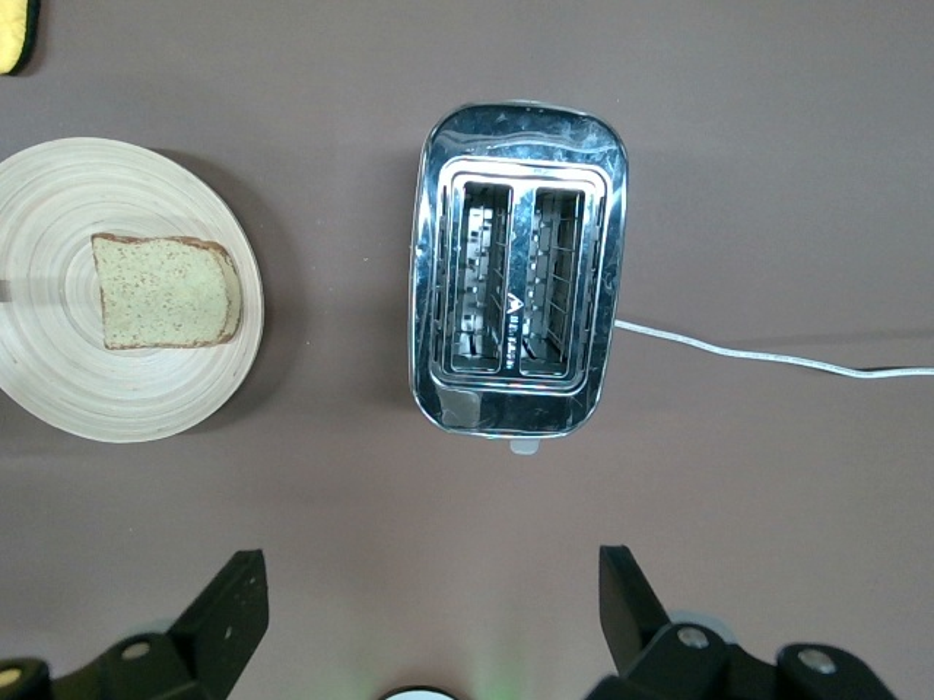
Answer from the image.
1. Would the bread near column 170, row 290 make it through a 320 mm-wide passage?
Yes
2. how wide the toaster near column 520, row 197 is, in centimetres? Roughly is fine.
15 cm
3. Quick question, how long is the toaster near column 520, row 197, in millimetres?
246 mm
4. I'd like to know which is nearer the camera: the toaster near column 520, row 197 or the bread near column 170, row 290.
The toaster
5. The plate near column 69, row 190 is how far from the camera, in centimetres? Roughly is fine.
54 cm
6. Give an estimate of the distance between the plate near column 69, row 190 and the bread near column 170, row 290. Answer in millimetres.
134 mm
